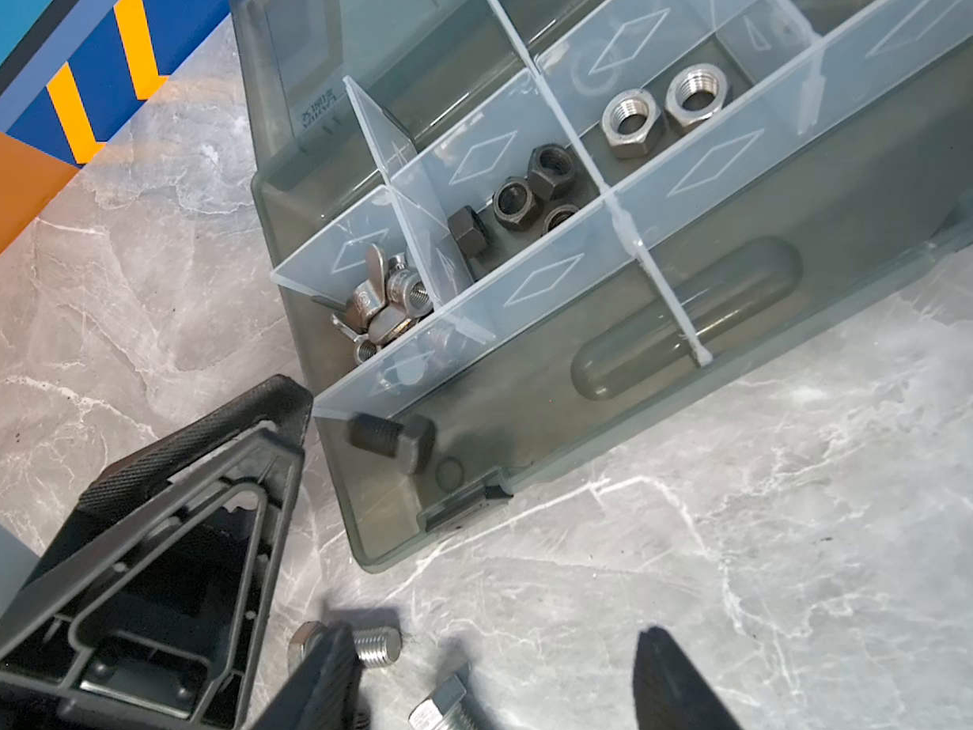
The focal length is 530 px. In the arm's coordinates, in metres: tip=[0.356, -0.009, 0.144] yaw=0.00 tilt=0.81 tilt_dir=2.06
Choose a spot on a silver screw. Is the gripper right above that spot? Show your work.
Silver screw: at (440, 716)
Going straight down, the gripper lands at: (638, 561)
Offset right in the picture ≈ -0.077 m
Offset up in the picture ≈ -0.056 m
Picture right, in the arm's axes = (cos(yaw), sin(yaw)) = (cos(0.00), sin(0.00)) = (1.000, 0.000)
Picture up, in the arm's axes = (-sin(yaw), cos(yaw)) = (0.000, 1.000)
Move = offset right * picture right + offset up * picture up = -0.077 * (1.000, 0.000) + (-0.056) * (0.000, 1.000) = (-0.077, -0.056) m
New position = tip + move = (0.356, -0.009) + (-0.077, -0.056) = (0.279, -0.065) m
Distance to move = sqrt((-0.077)^2 + (-0.056)^2) = 0.095 m
Lined up (within 0.02 m)? 0.095 >= 0.02, so no
